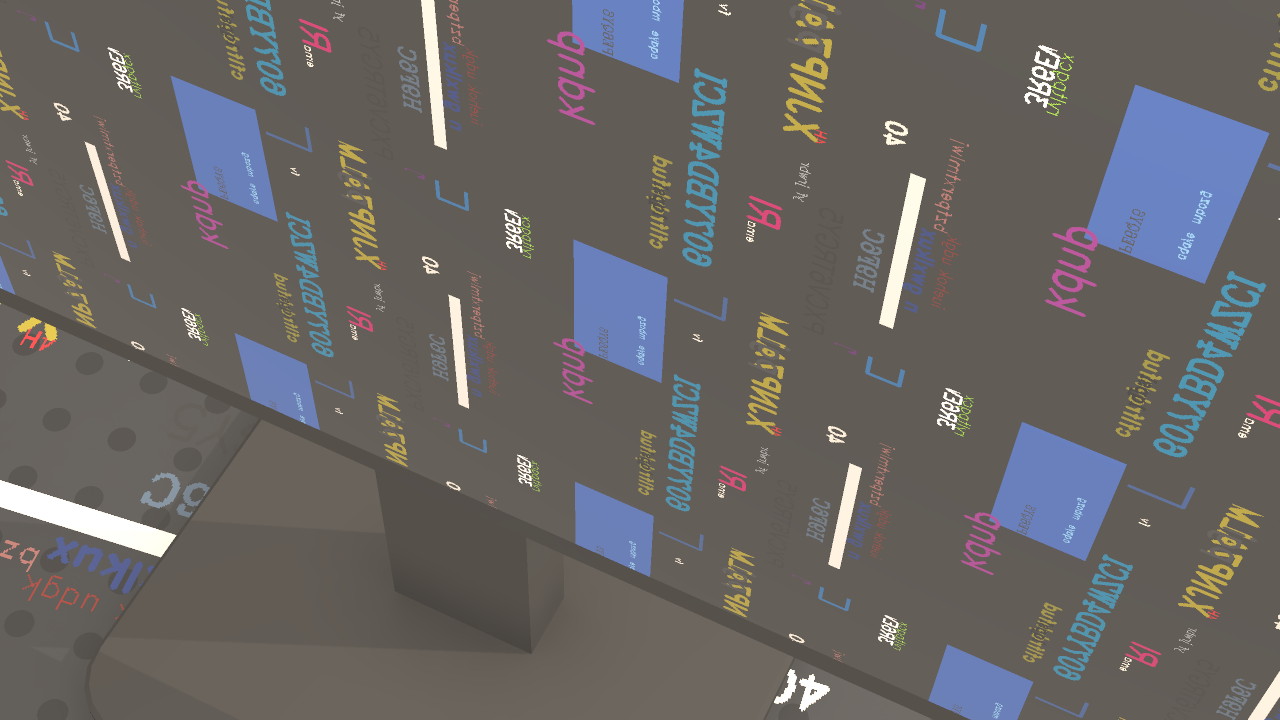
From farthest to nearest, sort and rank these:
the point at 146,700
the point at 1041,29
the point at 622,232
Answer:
the point at 146,700 → the point at 622,232 → the point at 1041,29

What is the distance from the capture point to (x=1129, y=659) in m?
0.515

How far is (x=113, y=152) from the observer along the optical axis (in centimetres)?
55.3

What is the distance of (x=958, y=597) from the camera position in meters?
0.530

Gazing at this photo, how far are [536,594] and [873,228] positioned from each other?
0.290m

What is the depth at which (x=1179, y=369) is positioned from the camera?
419mm

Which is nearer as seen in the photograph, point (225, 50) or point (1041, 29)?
point (1041, 29)

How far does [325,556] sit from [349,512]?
2.0 centimetres

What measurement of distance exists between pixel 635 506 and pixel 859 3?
0.225 m

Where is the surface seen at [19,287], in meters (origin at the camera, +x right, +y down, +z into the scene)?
(-0.197, -0.023, 0.648)

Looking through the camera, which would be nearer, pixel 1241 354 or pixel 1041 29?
pixel 1041 29

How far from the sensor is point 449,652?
28.08 inches

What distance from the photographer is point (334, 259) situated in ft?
1.782

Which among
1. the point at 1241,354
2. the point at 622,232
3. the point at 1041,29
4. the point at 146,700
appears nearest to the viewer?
the point at 1041,29

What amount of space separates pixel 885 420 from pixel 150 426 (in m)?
0.380

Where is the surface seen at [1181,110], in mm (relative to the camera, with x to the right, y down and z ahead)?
(97, -45, 364)

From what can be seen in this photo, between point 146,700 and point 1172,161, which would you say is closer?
point 1172,161

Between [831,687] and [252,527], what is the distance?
0.710ft

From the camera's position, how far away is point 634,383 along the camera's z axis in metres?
0.522

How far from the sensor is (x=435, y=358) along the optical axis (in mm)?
560

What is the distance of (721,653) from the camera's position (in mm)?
716

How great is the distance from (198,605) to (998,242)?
1.308 feet

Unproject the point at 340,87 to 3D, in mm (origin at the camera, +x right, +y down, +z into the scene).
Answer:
(-70, -64, 480)
